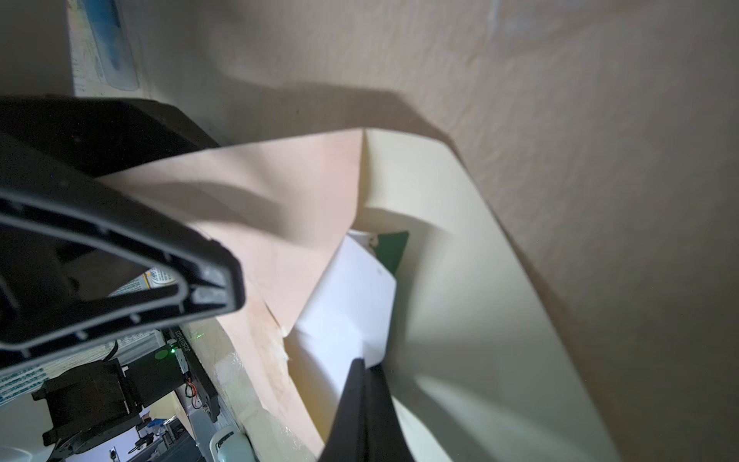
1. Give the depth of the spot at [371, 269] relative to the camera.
approx. 75 millimetres
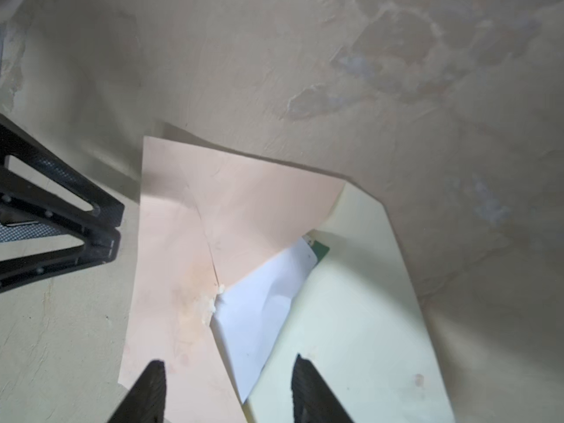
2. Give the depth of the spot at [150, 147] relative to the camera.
approx. 171 millimetres
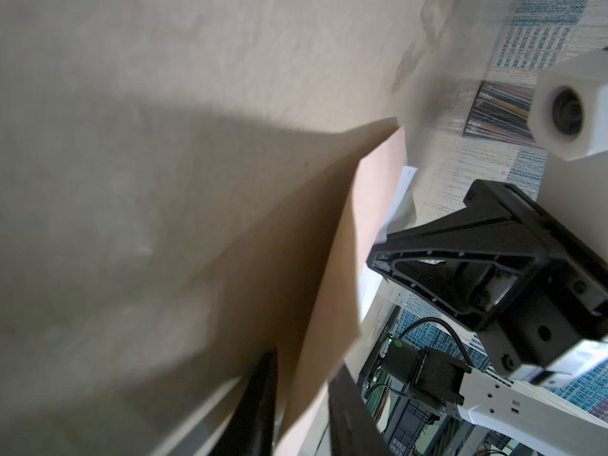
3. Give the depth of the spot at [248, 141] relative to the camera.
approx. 51 millimetres
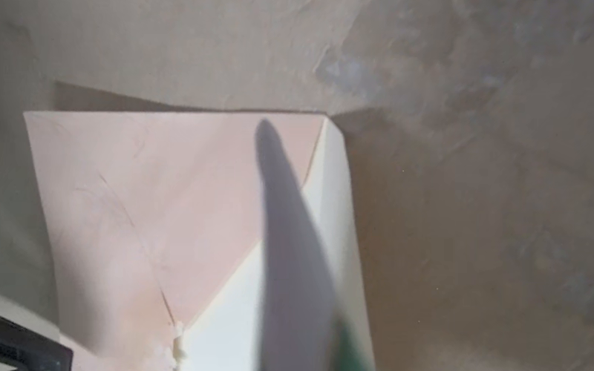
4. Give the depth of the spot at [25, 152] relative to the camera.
approx. 205 millimetres
